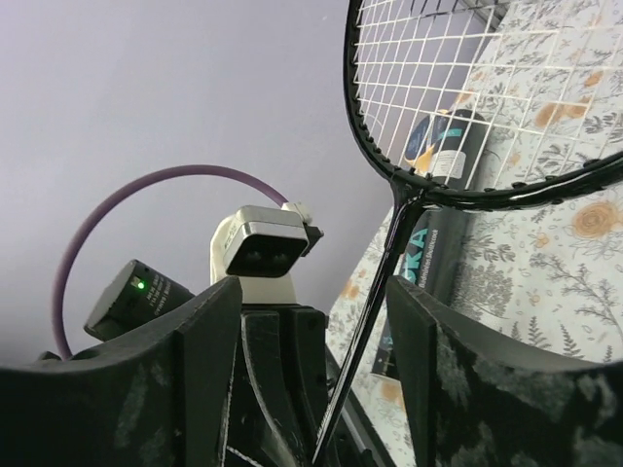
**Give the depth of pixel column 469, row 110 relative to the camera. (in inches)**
25.1in

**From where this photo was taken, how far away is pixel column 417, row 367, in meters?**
0.103m

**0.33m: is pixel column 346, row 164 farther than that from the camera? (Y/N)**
Y

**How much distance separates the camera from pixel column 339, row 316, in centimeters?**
70.3cm

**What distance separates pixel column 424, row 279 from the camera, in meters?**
0.458m

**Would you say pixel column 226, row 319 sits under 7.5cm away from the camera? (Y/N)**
N

